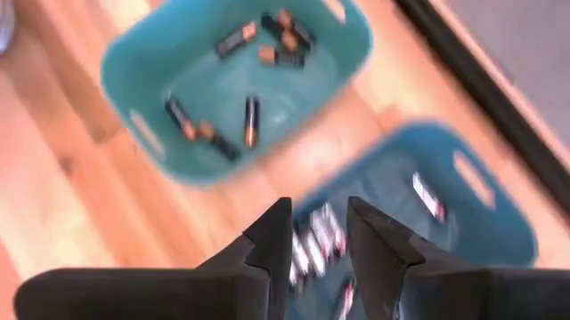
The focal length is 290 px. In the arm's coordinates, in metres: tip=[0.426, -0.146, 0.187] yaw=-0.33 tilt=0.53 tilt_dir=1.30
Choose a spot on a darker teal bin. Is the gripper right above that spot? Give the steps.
Darker teal bin: at (485, 235)
Going straight down, the gripper lands at: (305, 212)
Offset right in the image ≈ 0.156 m
Offset up in the image ≈ -0.020 m
Image right, in the arm's axes = (cos(yaw), sin(yaw)) = (cos(-0.33), sin(-0.33)) = (0.946, -0.324)
Image up, in the arm's axes = (-sin(yaw), cos(yaw)) = (0.324, 0.946)
Move = offset right × image right + offset up × image up = 0.156 × (0.946, -0.324) + (-0.020) × (0.324, 0.946) = (0.141, -0.069) m
Goal = tip + move = (0.426, -0.146) + (0.141, -0.069) = (0.567, -0.215) m
Length of the move = √(0.141² + (-0.069)²) = 0.157 m
Lined up (within 0.02 m)? 0.157 ≥ 0.02, so no
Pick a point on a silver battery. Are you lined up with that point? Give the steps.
Silver battery: at (309, 240)
Going straight down, the gripper lands at: (305, 212)
Offset right in the image ≈ 0.004 m
Offset up in the image ≈ -0.026 m
Image right, in the arm's axes = (cos(yaw), sin(yaw)) = (cos(-0.33), sin(-0.33)) = (0.946, -0.324)
Image up, in the arm's axes = (-sin(yaw), cos(yaw)) = (0.324, 0.946)
Move = offset right × image right + offset up × image up = 0.004 × (0.946, -0.324) + (-0.026) × (0.324, 0.946) = (-0.005, -0.026) m
Goal = tip + move = (0.426, -0.146) + (-0.005, -0.026) = (0.421, -0.172) m
Length of the move = √((-0.005)² + (-0.026)²) = 0.026 m
Lined up (within 0.02 m)? 0.026 ≥ 0.02, so no
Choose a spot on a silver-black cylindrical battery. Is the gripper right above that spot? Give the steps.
Silver-black cylindrical battery: at (299, 257)
Going straight down, the gripper lands at: (305, 212)
Offset right in the image ≈ -0.006 m
Offset up in the image ≈ -0.042 m
Image right, in the arm's axes = (cos(yaw), sin(yaw)) = (cos(-0.33), sin(-0.33)) = (0.946, -0.324)
Image up, in the arm's axes = (-sin(yaw), cos(yaw)) = (0.324, 0.946)
Move = offset right × image right + offset up × image up = -0.006 × (0.946, -0.324) + (-0.042) × (0.324, 0.946) = (-0.019, -0.038) m
Goal = tip + move = (0.426, -0.146) + (-0.019, -0.038) = (0.407, -0.184) m
Length of the move = √((-0.019)² + (-0.038)²) = 0.042 m
Lined up (within 0.02 m)? 0.042 ≥ 0.02, so no
